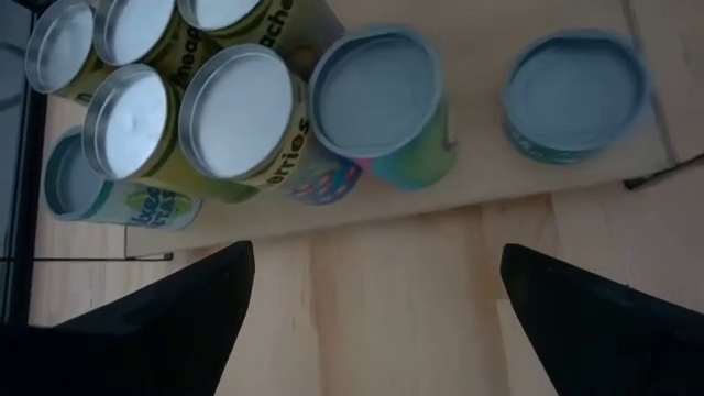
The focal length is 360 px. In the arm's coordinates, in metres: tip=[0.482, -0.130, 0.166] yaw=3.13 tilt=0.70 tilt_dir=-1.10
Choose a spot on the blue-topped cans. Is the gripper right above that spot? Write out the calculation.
Blue-topped cans: pixel (374, 94)
Going straight down, the gripper lands at: (454, 283)
Gap right in the picture ≈ -0.017 m
Gap up in the picture ≈ 0.086 m
Picture right, in the arm's axes = (cos(yaw), sin(yaw)) = (cos(3.13), sin(3.13)) = (-1.000, 0.012)
Picture up, in the arm's axes = (-sin(yaw), cos(yaw)) = (-0.012, -1.000)
Move = gap right · picture right + gap up · picture up = -0.017 · (-1.000, 0.012) + 0.086 · (-0.012, -1.000) = (0.016, -0.086) m
Goal = tip + move = (0.482, -0.130) + (0.016, -0.086) = (0.498, -0.216) m
Distance to move = √(0.016² + (-0.086)²) = 0.087 m
Lined up (within 0.02 m)? 0.087 ≥ 0.02, so no
